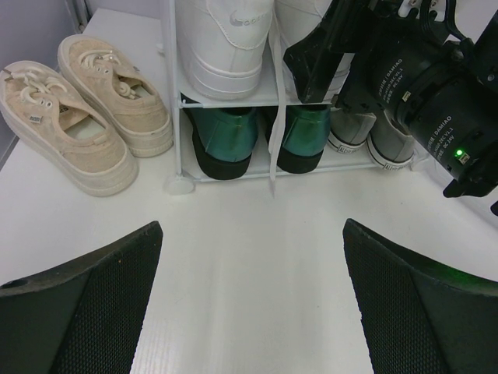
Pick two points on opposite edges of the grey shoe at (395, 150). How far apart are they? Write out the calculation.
True size ≈ 7.7 cm
Endpoints: (371, 131), (410, 162)
Size in the image = √((410 − 371)² + (162 − 131)²) = 50 px
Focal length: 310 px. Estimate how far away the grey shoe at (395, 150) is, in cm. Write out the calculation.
Depth = focal length × true size / size in the image = 310 × 7.7 / 50 = 47.7 cm
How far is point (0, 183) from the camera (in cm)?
38.3
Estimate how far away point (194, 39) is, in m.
0.271
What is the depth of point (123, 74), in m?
0.421
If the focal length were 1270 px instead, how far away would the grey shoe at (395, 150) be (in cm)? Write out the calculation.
Depth = focal length × true size / size in the image = 1270 × 7.7 / 50 = 195.6 cm
